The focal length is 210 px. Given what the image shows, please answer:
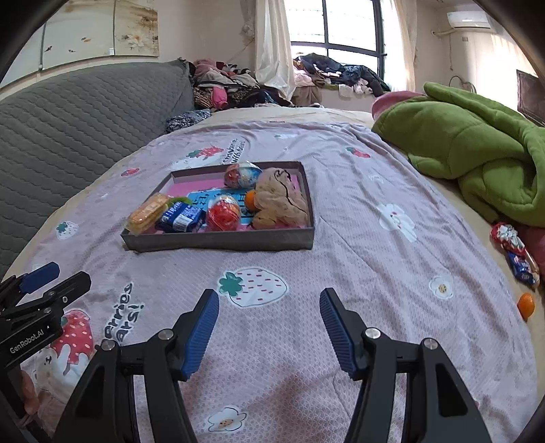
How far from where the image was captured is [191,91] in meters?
1.487

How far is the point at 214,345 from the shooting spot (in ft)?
0.530

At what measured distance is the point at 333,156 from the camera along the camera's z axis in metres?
0.524

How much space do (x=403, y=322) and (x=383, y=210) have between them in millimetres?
213

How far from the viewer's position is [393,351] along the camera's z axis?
5.7 centimetres

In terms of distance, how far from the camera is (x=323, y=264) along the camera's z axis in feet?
0.803

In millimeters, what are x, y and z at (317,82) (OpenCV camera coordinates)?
(566, -1774, 2195)

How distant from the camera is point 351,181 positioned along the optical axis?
1.358ft

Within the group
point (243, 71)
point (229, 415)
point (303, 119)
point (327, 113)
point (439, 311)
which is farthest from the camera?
point (243, 71)

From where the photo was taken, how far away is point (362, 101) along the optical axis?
227.2 cm

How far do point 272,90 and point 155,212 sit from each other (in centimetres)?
215.8

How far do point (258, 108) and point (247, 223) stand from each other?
1.399m

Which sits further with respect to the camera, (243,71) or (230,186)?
(243,71)

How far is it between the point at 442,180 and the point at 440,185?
0.057 m

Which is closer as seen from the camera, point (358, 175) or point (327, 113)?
point (358, 175)

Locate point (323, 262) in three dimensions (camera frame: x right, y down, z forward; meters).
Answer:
(0.063, 0.050, 0.247)

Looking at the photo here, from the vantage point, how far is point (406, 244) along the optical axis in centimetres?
25.7

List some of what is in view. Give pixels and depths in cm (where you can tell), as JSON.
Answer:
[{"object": "orange", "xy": [526, 304]}, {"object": "tray", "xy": [218, 240], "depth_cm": 26.8}]
